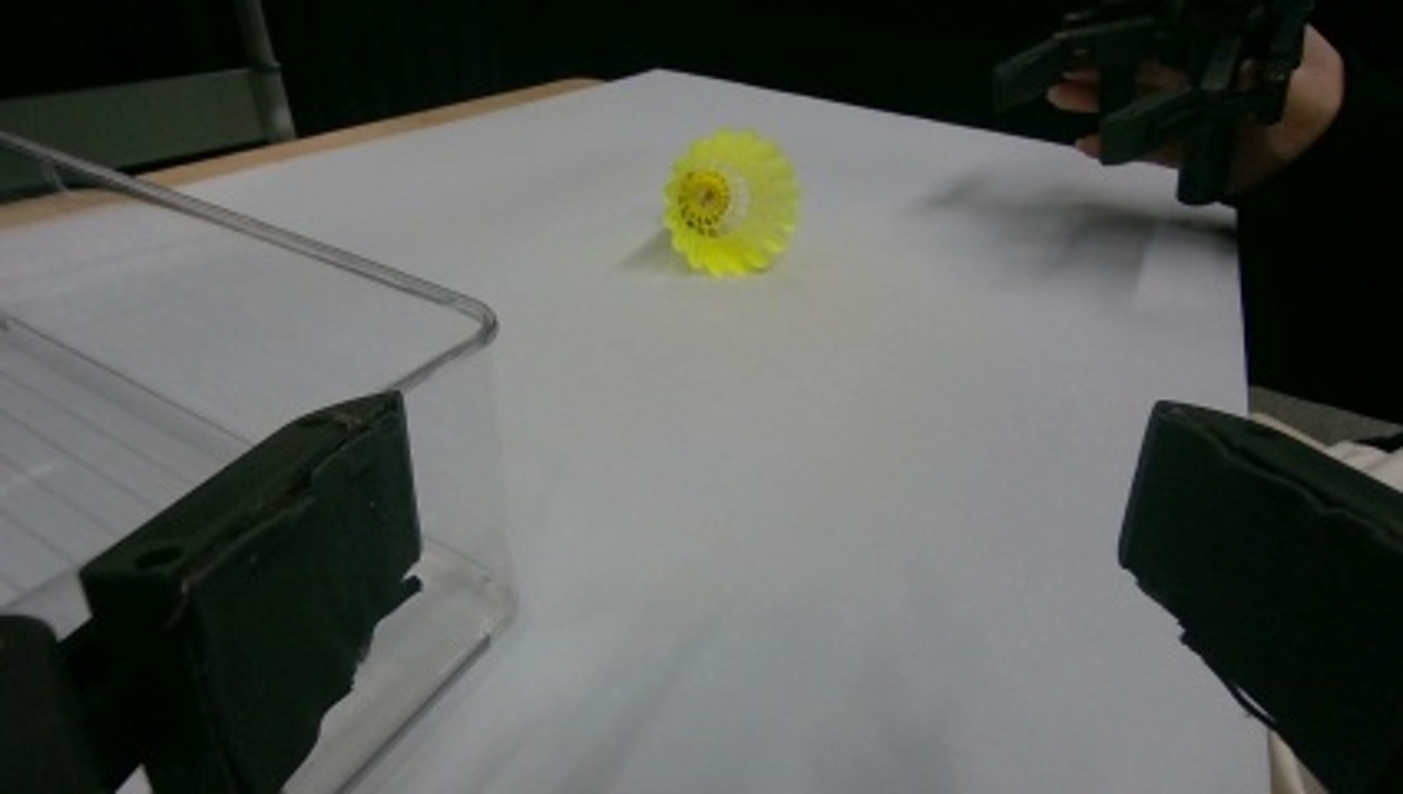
- Check whether the width of the yellow shuttlecock at <732, 186> is under 3 centimeters. Yes or no?
= No.
- Can you tell how far the yellow shuttlecock at <732, 186> is from the camera? Measure in centimetres. Just the number.
= 33.0
